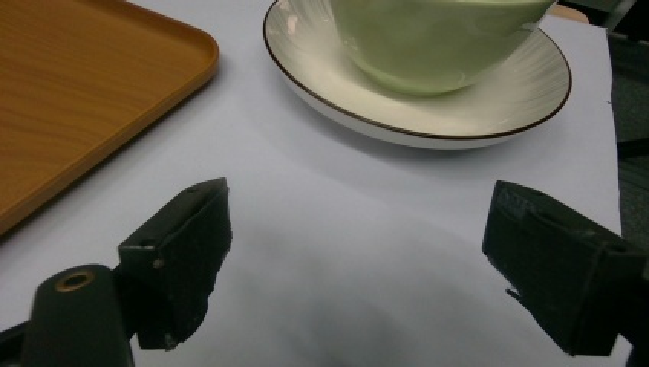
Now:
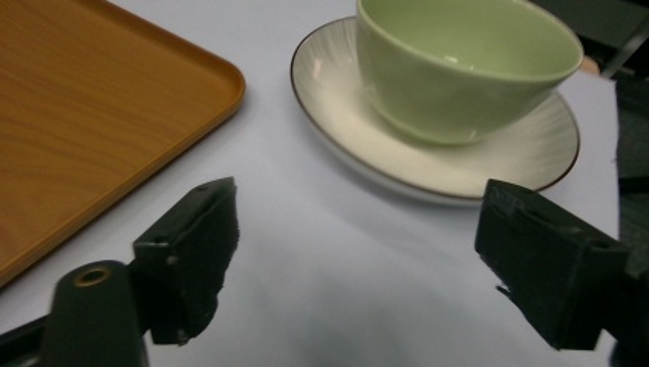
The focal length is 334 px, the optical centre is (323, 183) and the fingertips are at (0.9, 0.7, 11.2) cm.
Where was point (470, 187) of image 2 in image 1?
[460, 134]
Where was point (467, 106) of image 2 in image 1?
[449, 43]
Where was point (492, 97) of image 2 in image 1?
[471, 30]
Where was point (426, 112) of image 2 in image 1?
[407, 56]
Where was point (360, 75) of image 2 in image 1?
[339, 34]
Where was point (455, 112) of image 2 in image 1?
[437, 52]
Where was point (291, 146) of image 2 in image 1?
[272, 108]
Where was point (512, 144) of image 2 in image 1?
[500, 90]
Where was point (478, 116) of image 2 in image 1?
[462, 57]
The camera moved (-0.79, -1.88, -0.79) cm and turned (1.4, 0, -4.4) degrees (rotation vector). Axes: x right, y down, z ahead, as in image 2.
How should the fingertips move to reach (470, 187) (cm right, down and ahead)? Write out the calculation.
Same point in image 1: (460, 134)
Lens distortion: small
Corrected for the turn = (460, 134) rotated by (-1.4, 0, 4.4) degrees = (463, 153)
Shift in y = 153 - 187 = -34 px
Pixels from centre = 153 - 183 = -30 px
Depth = (focal length · move down - pixels from centre · move ahead) / shift = (334 · (-1.88) - (-30) · (-0.79)) / (-34) = (-627.92 - 23.7) / (-34) = -651.62 / (-34) = 19.2 cm
Right of the camera = (x - centre x) · depth / focal length = (470 - 323) · 19.2 / 334 = 8.5 cm
Down from the camera = (y - centre y) · depth / focal length = (187 - 183) · 19.2 / 334 = 0.2 cm
Offset = (right, down, depth) - fingertips = (8.5, 0.2, 19.2) - (0.9, 0.7, 11.2) = (7.6, -0.5, 8.0) cm
Between the fingers? no
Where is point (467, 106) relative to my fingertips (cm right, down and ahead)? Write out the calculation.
Same point in image 1: (449, 43)
Lens distortion: small
Corrected for the turn = (449, 43) rotated by (-1.4, 0, 4.4) degrees = (458, 62)
Shift in y = 62 - 106 = -44 px
Pixels from centre = 62 - 183 = -121 px
Depth = (focal length · move down - pixels from centre · move ahead) / shift = (334 · (-1.88) - (-121) · (-0.79)) / (-44) = (-627.92 - 95.59) / (-44) = -723.51 / (-44) = 16.4 cm
Right of the camera = (x - centre x) · depth / focal length = (467 - 323) · 16.4 / 334 = 7.1 cm
Down from the camera = (y - centre y) · depth / focal length = (106 - 183) · 16.4 / 334 = -3.8 cm
Offset = (right, down, depth) - fingertips = (7.1, -3.8, 16.4) - (0.9, 0.7, 11.2) = (6.2, -4.5, 5.2) cm
Between the fingers? no
